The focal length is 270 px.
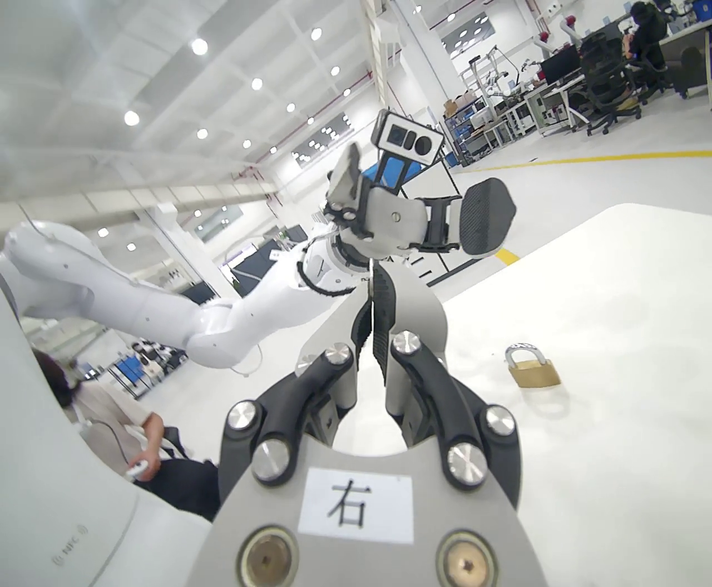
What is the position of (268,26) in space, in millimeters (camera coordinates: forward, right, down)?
(3497, -1298, -3600)

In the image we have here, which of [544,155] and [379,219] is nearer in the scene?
[379,219]

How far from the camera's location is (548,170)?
10.154ft

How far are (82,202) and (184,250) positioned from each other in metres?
1.517

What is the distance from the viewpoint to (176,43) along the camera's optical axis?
2.878 meters

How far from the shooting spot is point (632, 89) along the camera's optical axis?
2.861 metres

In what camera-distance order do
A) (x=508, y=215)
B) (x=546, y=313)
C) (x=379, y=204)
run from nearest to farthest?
(x=508, y=215), (x=379, y=204), (x=546, y=313)

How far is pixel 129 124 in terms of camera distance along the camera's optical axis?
11.008ft

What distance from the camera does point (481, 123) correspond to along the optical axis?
211.32 inches

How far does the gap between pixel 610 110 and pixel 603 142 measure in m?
0.785

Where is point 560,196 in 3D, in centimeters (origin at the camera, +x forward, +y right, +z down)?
(237.5, 184.1, -78.0)

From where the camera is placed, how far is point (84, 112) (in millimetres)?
2792

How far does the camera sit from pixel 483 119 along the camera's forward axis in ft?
17.397

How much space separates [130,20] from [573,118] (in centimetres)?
561.2

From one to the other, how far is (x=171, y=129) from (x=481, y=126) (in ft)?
18.901

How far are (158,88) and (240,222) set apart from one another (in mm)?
2858

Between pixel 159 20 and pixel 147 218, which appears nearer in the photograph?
pixel 159 20

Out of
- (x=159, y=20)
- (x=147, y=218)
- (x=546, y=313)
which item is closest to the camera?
(x=546, y=313)

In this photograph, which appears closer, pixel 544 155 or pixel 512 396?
pixel 512 396

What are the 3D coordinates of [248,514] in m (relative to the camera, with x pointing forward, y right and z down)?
(0.055, -0.025, 0.052)

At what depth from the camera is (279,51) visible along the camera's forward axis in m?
3.994

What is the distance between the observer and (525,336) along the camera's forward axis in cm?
36.0

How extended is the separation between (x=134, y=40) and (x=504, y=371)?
439.5cm
